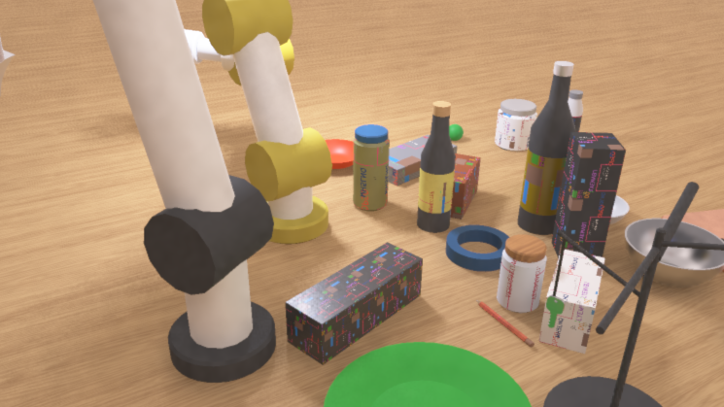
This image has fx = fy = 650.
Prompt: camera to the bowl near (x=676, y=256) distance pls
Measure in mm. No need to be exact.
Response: 1076 millimeters, roughly.

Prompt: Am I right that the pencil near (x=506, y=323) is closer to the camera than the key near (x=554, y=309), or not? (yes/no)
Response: no

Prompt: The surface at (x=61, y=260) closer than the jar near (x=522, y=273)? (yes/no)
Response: no

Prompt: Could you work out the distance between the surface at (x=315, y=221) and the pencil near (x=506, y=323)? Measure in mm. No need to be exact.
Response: They're about 377 millimeters apart.

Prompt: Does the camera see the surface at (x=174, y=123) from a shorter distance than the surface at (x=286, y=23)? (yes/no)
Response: yes

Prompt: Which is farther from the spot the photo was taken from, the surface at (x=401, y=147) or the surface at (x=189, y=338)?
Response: the surface at (x=401, y=147)

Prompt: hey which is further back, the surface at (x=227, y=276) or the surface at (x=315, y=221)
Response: That would be the surface at (x=315, y=221).

